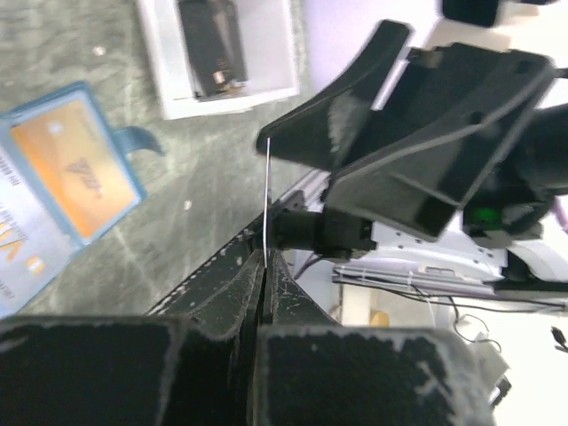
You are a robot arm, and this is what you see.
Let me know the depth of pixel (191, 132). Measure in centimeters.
36.7cm
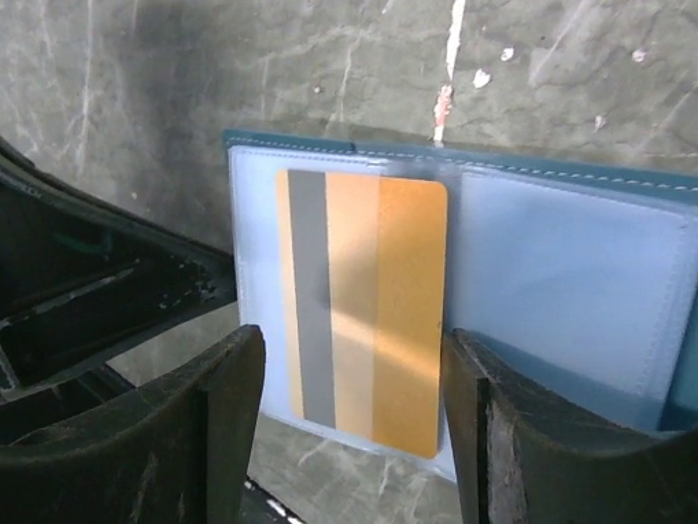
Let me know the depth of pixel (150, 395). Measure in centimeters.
9.8cm
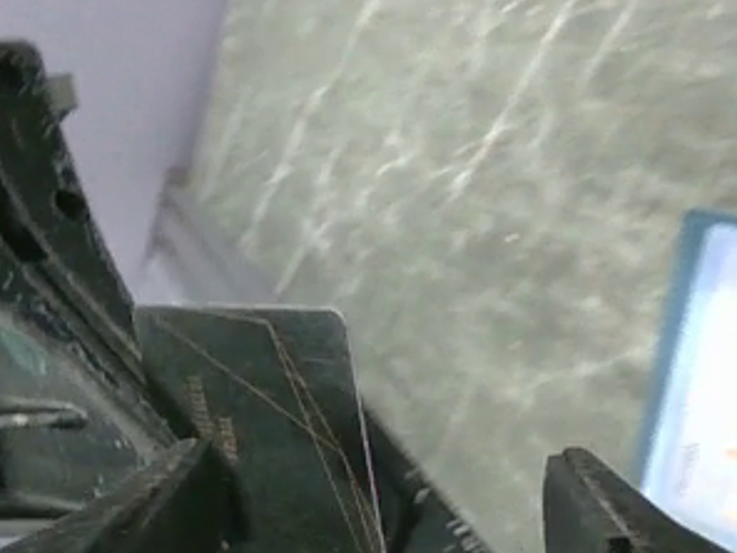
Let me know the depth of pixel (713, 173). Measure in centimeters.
32.0cm
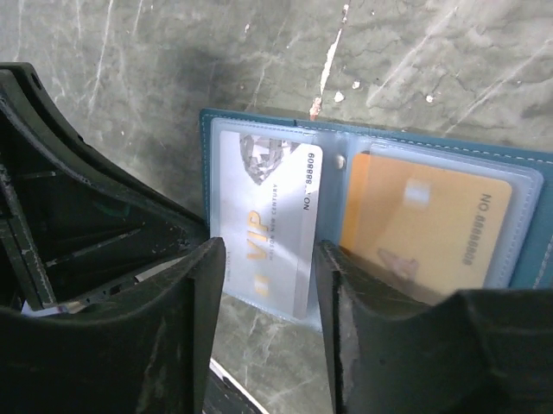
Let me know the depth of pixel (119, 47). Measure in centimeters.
22.4cm
